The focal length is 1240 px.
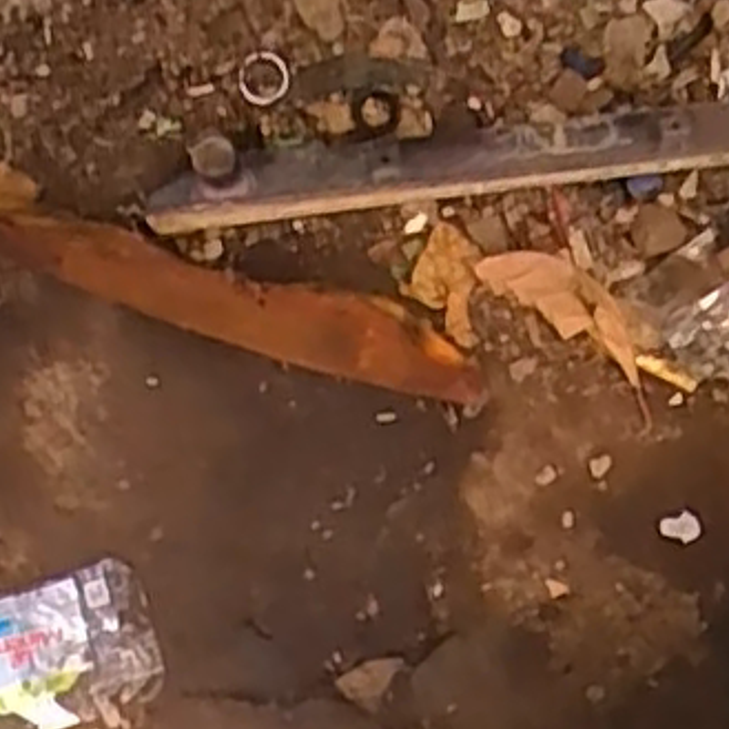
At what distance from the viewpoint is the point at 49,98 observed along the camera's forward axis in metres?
1.009

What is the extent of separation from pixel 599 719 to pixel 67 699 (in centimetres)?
37.1

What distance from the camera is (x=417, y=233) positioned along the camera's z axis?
38.13 inches

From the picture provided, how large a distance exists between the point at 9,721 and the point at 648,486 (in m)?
0.484

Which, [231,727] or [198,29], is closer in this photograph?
[231,727]

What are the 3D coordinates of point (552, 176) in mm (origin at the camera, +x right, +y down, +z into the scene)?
(145, -145, 946)

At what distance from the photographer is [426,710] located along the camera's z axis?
0.881m

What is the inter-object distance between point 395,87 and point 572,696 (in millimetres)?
480

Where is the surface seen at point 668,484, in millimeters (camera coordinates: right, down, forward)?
(229, 90, 927)

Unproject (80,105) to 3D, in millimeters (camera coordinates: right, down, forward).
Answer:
(-225, -207, 1005)

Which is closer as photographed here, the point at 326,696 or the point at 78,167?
the point at 326,696

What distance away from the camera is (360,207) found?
3.145 ft

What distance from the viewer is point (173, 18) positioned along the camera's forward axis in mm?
995

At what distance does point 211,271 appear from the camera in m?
0.937

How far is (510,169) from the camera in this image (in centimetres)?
94.0

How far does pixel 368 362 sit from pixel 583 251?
7.56 inches

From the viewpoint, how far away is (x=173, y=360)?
94.8 cm

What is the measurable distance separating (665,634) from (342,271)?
1.210 ft

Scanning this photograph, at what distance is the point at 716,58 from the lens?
0.977 meters

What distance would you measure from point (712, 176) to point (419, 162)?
23.7cm
